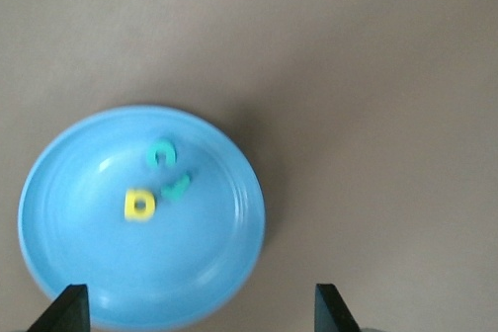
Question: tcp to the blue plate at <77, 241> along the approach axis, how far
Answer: 6.2 in

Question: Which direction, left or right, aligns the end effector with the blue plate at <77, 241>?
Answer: left

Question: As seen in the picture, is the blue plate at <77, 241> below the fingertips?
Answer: no

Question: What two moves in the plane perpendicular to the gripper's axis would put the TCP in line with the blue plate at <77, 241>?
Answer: 4.6 in to the left; 1.2 in down

